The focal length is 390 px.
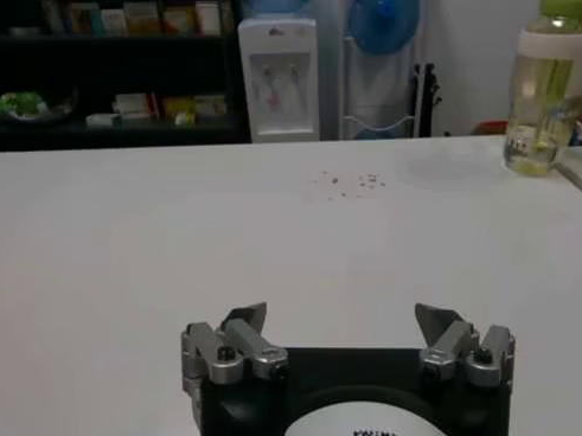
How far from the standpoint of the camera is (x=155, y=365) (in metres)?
0.322

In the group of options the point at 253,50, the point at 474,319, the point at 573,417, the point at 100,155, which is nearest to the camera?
the point at 573,417

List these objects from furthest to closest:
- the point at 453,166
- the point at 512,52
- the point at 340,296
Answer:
the point at 512,52, the point at 453,166, the point at 340,296

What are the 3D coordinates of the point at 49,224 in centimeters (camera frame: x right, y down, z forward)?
(-30.8, 0.8, 52.0)

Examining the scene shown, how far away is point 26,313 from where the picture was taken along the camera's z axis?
386mm

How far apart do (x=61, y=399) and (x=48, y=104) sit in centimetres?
193.3

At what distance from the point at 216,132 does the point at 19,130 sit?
0.899 m

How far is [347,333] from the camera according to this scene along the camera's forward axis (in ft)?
1.090

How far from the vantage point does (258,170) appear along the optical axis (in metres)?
0.613

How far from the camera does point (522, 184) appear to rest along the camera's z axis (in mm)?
521

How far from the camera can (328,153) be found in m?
0.649

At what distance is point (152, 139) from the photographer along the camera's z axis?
2.042 meters

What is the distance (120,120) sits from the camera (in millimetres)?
1911

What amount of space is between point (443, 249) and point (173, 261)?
298mm

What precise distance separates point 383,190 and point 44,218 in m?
0.453

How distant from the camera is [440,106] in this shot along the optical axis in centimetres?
194.0

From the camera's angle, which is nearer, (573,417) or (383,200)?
(573,417)

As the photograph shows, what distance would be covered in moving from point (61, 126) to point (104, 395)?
6.295 feet

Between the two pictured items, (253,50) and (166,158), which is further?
(253,50)

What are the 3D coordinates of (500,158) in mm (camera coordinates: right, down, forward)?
(336, -96, 593)

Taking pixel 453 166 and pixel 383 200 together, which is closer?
pixel 383 200

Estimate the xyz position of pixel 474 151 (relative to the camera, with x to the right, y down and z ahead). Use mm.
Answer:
(306, -111, 621)

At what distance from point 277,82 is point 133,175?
1103mm
